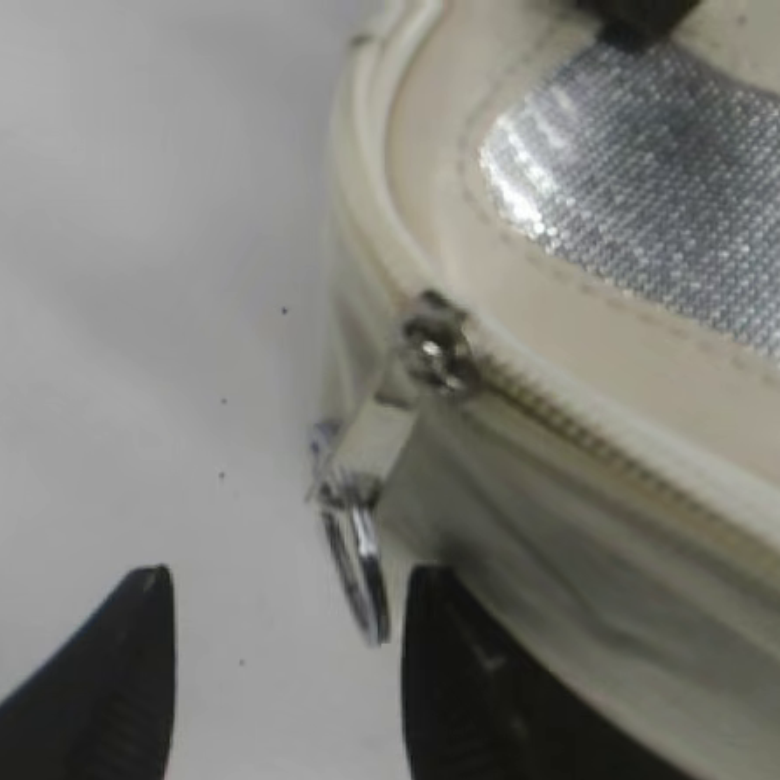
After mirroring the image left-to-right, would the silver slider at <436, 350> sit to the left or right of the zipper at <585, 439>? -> right
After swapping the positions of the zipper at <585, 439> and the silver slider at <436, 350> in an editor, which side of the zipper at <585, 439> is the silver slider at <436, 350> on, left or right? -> right
